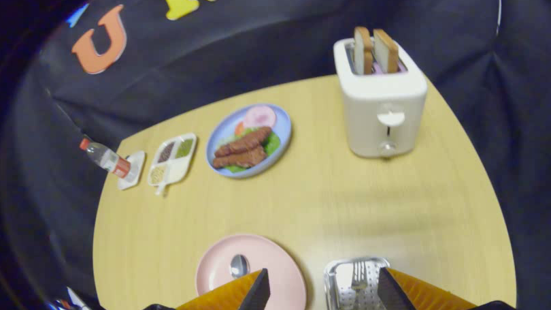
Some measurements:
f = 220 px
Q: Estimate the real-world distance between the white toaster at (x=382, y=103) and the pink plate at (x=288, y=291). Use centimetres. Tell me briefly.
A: Looks like 33.6 centimetres.
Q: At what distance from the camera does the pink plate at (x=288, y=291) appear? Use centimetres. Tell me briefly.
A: That's 27.0 centimetres.
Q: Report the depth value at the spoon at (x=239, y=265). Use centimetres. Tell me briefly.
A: Maybe 31.5 centimetres.
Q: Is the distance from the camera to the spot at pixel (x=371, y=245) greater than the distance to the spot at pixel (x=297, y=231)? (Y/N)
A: N.
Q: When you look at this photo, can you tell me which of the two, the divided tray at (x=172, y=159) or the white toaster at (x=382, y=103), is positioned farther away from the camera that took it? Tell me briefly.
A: The divided tray, by depth.
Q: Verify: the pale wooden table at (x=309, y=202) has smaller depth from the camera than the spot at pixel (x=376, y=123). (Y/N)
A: N.
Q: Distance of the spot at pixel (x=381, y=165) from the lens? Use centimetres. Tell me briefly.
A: About 35.9 centimetres.
